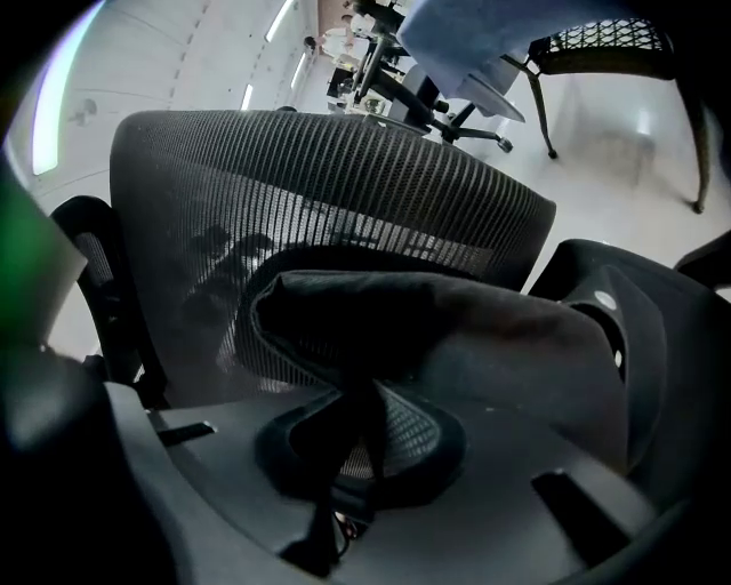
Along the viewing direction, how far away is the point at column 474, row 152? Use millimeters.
about 745mm
